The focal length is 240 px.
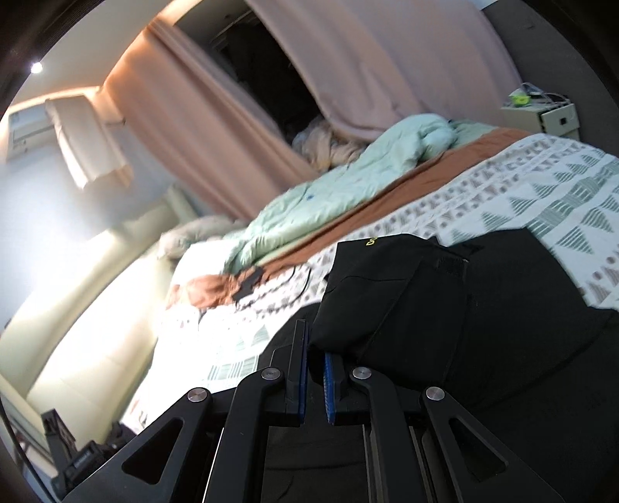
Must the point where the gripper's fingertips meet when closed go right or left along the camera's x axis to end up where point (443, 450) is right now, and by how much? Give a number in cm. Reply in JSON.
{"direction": "right", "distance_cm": 3.4}

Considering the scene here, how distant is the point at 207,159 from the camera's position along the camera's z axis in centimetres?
131.4

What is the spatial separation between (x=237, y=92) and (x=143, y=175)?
0.932m

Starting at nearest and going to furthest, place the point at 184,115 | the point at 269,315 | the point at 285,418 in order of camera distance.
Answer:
the point at 285,418 < the point at 269,315 < the point at 184,115

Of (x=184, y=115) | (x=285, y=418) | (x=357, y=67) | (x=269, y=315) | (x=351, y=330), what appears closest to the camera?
(x=285, y=418)

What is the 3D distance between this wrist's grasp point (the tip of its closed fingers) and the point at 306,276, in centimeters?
48.9

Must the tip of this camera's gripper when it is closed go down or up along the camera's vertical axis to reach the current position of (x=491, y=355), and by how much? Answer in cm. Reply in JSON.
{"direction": "down", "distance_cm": 4.5}

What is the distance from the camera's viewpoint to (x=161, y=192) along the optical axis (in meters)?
1.449

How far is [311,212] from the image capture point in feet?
3.081

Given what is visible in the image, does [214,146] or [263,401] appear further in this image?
[214,146]

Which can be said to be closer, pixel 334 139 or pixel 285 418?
pixel 285 418

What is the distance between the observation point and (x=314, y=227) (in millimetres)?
886

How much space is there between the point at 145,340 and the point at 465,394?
1168mm

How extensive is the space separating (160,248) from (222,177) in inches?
23.77

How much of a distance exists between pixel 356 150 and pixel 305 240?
65.0 centimetres

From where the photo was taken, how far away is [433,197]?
20.55 inches

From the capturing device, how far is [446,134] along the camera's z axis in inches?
28.53

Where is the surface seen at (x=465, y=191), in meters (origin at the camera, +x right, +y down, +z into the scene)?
(0.366, -0.180, 0.463)

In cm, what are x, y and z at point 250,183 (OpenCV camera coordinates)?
(-38.7, -52.0, 138.9)

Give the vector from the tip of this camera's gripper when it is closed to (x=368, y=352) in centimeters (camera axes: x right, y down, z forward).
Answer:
(2.4, 0.1, -3.2)

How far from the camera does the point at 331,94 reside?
3.320 feet

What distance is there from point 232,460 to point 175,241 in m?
1.304

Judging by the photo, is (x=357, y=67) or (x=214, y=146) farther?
(x=214, y=146)

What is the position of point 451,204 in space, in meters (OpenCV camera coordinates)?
(0.317, -0.142, 0.465)

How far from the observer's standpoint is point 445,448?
4.2 centimetres

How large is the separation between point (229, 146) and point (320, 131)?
0.554 metres

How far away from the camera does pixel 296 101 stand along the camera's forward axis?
4.521ft
